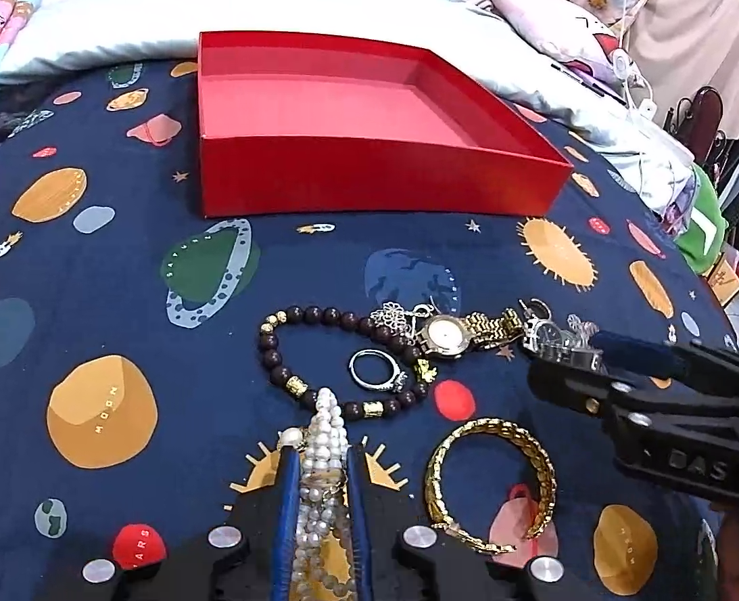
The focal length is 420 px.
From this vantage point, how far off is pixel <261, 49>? 13.7 inches
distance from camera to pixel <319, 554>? 4.3 inches
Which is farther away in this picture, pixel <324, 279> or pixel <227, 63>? Pixel <227, 63>
